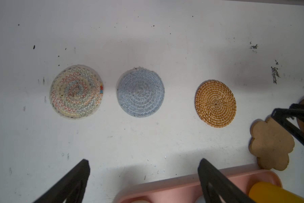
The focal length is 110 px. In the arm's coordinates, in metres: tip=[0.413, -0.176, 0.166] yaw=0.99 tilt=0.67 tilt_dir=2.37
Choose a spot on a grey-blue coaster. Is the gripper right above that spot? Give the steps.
Grey-blue coaster: pixel (140, 93)
Where the gripper would land: (132, 138)
Gap right in the picture ≈ 0.017 m
Gap up in the picture ≈ 0.093 m
Picture right, in the arm's axes = (cos(yaw), sin(yaw)) = (cos(0.99), sin(0.99)) = (0.549, 0.836)
Picture up, in the arm's axes = (-sin(yaw), cos(yaw)) = (-0.836, 0.549)
Move = gap right * picture right + gap up * picture up = 0.017 * (0.549, 0.836) + 0.093 * (-0.836, 0.549) = (-0.068, 0.065) m
New position = tip + move = (0.413, -0.176) + (-0.068, 0.065) = (0.345, -0.111) m
Distance to move = sqrt((-0.068)^2 + 0.065^2) = 0.094 m
Lined up (within 0.02 m)? 0.094 >= 0.02, so no
